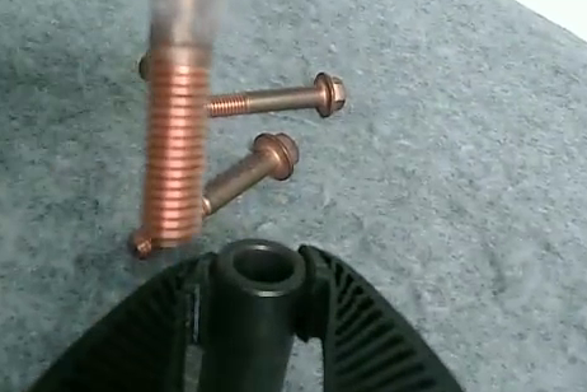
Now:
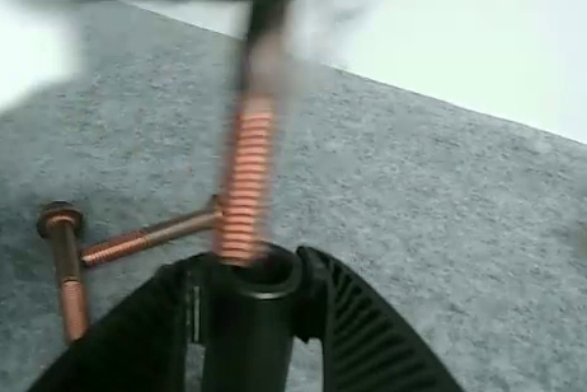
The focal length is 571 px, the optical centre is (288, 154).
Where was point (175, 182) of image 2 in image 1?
[280, 52]
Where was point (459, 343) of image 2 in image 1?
[549, 283]
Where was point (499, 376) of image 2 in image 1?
[585, 325]
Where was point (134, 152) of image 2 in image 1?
[240, 10]
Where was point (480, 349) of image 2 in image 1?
[569, 295]
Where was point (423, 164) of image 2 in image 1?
[538, 93]
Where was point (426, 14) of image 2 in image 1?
out of view
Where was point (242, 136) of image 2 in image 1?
moved
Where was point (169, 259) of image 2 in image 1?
[267, 129]
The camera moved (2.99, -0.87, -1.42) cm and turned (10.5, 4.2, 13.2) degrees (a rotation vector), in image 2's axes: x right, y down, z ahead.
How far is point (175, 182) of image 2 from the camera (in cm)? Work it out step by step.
In image 1: (280, 52)
Lens distortion: small
Corrected for the turn = (280, 52) rotated by (-10.5, -4.2, -13.2) degrees = (228, 166)
Shift in x = 228 - 175 = 53 px
Pixels from centre = 228 - 288 = -60 px
Depth = (focal length * move right - pixels from centre * move ahead) / shift = (571 * 2.99 - (-60) * (-1.42)) / 53 = (1707.29 - 85.2) / 53 = 1622.09 / 53 = 30.6 cm
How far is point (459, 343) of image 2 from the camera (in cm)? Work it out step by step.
In image 1: (549, 283)
Lens distortion: small
Corrected for the turn = (549, 283) rotated by (-10.5, -4.2, -13.2) degrees = (546, 331)
Shift in x = 546 - 459 = 87 px
Pixels from centre = 546 - 288 = 258 px
Depth = (focal length * move right - pixels from centre * move ahead) / shift = (571 * 2.99 - 258 * (-1.42)) / 87 = (1707.29 - (-366.36)) / 87 = 2073.65 / 87 = 23.8 cm
